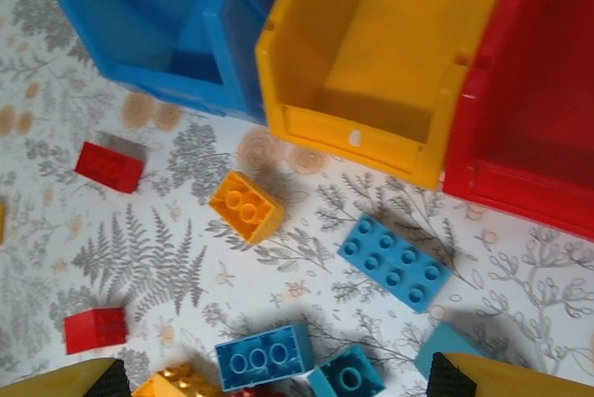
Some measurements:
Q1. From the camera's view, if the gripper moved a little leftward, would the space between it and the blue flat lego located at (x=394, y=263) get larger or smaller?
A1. larger

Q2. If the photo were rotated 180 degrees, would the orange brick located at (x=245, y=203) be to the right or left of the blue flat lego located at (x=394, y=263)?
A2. right

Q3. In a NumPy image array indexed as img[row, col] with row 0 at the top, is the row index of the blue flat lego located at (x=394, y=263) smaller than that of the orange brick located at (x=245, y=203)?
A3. no

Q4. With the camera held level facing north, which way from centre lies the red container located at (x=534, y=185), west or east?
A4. east

